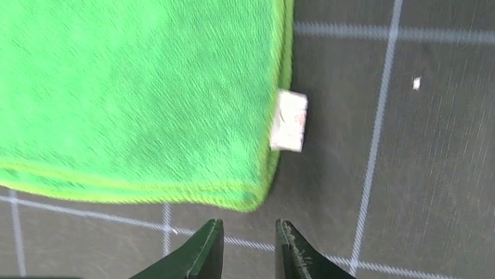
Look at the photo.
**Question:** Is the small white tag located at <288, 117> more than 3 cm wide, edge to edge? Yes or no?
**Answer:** no

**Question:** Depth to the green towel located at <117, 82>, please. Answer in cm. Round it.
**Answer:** Estimated at 18 cm.

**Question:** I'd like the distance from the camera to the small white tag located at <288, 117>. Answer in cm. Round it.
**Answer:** The depth is 17 cm.

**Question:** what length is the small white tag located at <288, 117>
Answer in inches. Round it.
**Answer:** Somewhere around 1 in.

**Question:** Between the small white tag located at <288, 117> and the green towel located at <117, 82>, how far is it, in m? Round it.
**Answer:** Roughly 0.09 m.

